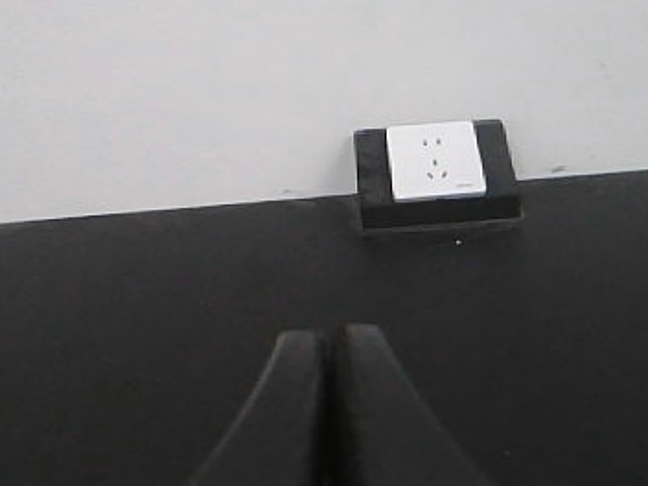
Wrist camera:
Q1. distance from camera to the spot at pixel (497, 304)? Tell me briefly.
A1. From where the picture was taken, the spot at pixel (497, 304) is about 69.3cm away.

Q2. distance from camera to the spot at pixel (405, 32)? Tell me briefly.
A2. From where the picture was taken, the spot at pixel (405, 32) is about 84.5cm away.

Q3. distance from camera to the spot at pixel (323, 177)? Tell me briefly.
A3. From where the picture was taken, the spot at pixel (323, 177) is about 91.2cm away.

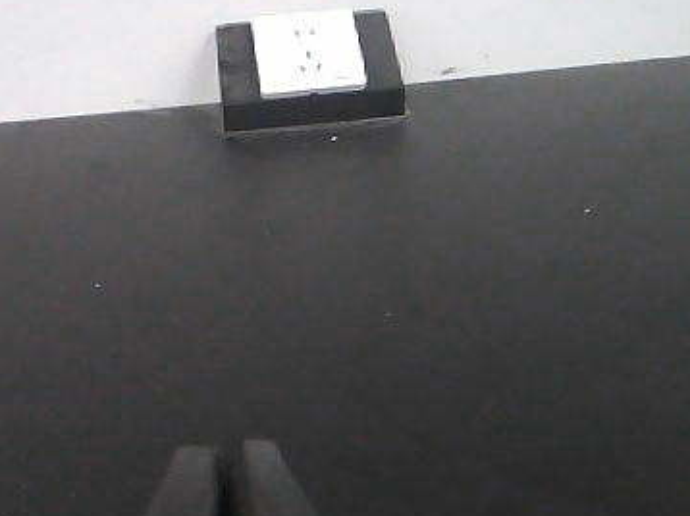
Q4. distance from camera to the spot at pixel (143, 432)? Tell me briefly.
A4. From where the picture was taken, the spot at pixel (143, 432) is about 39.4cm away.

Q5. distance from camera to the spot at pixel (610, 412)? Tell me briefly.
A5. From where the picture was taken, the spot at pixel (610, 412) is about 40.5cm away.

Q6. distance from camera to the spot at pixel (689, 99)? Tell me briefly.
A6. From where the picture was taken, the spot at pixel (689, 99) is about 77.8cm away.

